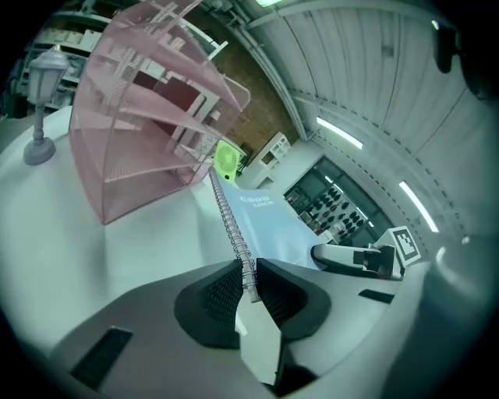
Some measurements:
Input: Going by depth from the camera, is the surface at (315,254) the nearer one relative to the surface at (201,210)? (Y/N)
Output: Y
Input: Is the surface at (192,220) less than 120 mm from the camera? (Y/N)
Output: N
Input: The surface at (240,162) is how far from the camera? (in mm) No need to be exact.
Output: 3524 mm
